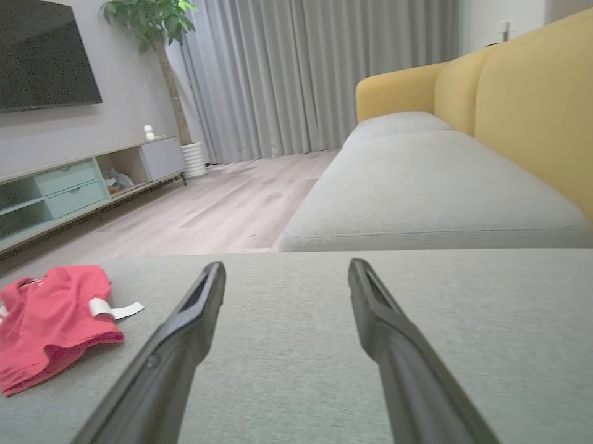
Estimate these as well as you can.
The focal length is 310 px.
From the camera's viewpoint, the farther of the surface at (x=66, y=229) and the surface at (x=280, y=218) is the surface at (x=66, y=229).
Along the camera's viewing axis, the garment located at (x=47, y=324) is 30 cm out.
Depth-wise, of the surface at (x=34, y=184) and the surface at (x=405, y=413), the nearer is the surface at (x=405, y=413).
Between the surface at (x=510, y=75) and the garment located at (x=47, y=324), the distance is 129 cm.
